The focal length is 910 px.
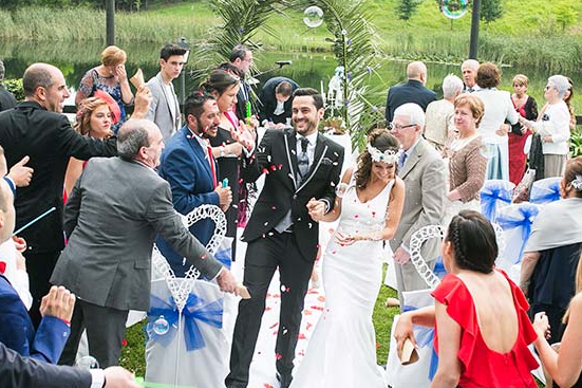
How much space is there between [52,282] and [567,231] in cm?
337

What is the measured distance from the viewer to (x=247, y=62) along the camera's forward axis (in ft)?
37.1

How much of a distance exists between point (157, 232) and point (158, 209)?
17 cm

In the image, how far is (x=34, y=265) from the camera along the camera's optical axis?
6613mm

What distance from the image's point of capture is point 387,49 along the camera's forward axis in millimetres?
30133

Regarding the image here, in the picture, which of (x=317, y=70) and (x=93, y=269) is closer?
(x=93, y=269)

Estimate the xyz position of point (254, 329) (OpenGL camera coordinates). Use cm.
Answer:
(-28, -101, -679)

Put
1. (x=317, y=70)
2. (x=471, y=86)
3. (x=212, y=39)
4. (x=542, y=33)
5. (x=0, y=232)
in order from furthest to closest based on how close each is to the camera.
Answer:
(x=542, y=33) → (x=317, y=70) → (x=212, y=39) → (x=471, y=86) → (x=0, y=232)

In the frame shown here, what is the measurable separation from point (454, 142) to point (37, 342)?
208 inches

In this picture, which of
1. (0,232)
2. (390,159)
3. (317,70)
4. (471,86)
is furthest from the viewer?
(317,70)

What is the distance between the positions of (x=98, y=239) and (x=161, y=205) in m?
0.46

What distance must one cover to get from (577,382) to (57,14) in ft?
115

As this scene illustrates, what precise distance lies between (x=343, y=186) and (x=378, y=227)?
0.40m

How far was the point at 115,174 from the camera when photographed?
596cm

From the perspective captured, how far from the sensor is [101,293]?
5920mm

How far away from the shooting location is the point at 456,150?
26.4 ft

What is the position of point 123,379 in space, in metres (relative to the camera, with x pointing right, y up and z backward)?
(-0.61, -0.67, -3.28)

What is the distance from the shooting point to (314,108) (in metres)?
6.93

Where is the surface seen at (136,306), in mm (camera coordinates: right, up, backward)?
(-1017, -740, -6011)

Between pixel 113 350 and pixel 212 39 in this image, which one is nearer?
pixel 113 350

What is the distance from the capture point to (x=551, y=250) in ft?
18.3

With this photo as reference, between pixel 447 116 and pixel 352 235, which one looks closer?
pixel 352 235

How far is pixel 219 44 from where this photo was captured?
1450 cm
